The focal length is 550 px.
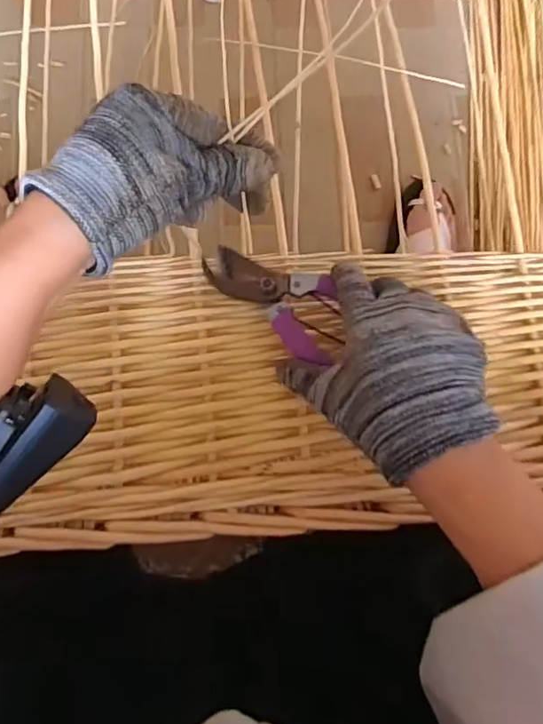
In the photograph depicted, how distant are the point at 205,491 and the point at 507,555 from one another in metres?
0.180

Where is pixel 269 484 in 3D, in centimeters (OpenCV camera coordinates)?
(-0.3, 7.4, 38.5)

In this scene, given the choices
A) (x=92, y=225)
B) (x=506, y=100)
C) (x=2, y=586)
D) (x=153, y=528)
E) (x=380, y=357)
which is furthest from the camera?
(x=506, y=100)

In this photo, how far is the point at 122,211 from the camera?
231 millimetres

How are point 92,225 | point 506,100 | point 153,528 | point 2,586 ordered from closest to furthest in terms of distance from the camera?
point 92,225 → point 153,528 → point 2,586 → point 506,100

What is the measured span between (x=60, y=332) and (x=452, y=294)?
0.279m

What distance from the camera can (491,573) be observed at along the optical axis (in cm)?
31.4

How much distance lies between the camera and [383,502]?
1.294ft

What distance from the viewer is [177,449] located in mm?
384

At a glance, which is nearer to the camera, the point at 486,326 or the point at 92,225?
the point at 92,225

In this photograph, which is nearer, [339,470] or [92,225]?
[92,225]

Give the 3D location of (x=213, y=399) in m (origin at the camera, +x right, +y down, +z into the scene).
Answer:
(-0.041, 0.020, 0.387)

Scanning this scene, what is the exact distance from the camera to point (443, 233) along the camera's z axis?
0.755 metres

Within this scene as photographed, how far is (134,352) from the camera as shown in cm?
38.5

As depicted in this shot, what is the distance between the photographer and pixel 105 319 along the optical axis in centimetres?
38.1

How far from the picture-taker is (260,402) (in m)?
0.387

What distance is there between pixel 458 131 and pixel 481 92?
7.7 centimetres

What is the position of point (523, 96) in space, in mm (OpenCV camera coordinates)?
(402, -430, 827)

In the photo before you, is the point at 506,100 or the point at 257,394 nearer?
the point at 257,394

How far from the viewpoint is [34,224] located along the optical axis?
0.219 metres

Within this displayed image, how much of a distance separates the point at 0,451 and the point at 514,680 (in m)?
0.266

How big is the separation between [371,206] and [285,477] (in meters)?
0.568

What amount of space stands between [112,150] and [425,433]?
208 millimetres
